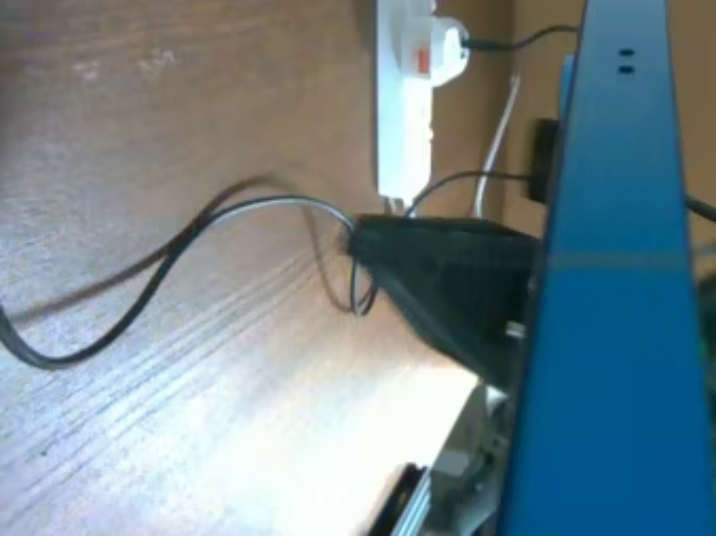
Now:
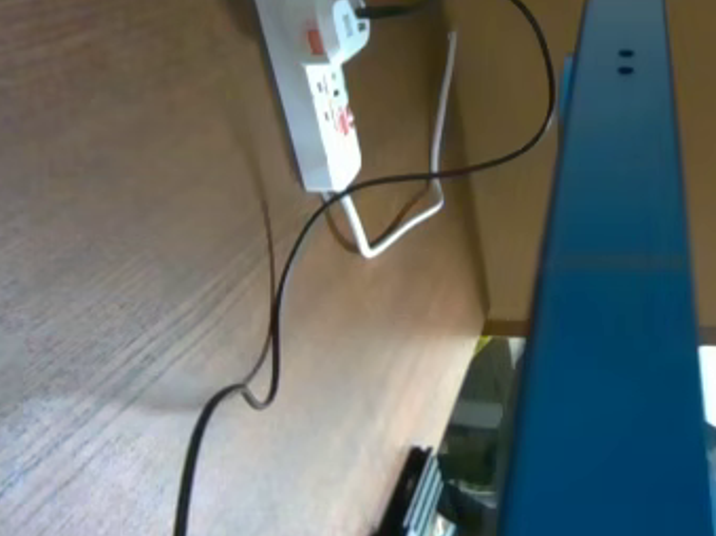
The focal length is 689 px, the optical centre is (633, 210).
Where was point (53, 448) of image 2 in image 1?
[152, 375]
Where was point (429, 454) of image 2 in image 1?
[423, 473]
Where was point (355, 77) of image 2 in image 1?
[440, 100]
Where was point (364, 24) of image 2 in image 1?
[464, 53]
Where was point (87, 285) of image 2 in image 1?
[207, 236]
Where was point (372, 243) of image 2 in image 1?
hidden
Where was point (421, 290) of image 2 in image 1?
hidden
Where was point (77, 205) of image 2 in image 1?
[216, 164]
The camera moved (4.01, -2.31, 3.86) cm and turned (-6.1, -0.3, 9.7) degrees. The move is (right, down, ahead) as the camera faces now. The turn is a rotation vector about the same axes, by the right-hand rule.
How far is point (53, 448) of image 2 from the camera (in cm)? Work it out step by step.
Match in image 1: (152, 375)
Lens distortion: too large to triangulate
Depth by eye ≈ 30.6 cm
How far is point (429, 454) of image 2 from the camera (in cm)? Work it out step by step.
Match in image 1: (423, 473)
Lens distortion: small
With the camera's turn undone = (423, 473) rotated by (6.1, 0.3, -9.7) degrees = (474, 422)
Shift in x = 474 − 429 = 45 px
Pixels from centre = 474 − 633 = -159 px
Depth = (focal length × move right − pixels from centre × move ahead) ÷ shift = (689 × 4.01 − (-159) × 3.86) ÷ 45 = (2762.89 − (-613.74)) ÷ 45 = 3376.63 ÷ 45 = 75.0 cm
